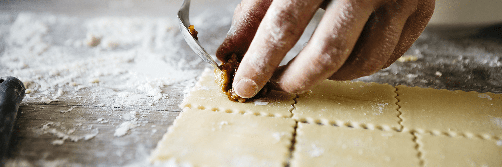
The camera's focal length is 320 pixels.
The longest side of the pale yellow dough at 222,102 is approximately 61 millimetres.
The real width of the mound of filling on dough at 228,79 is roughly 26 millimetres.
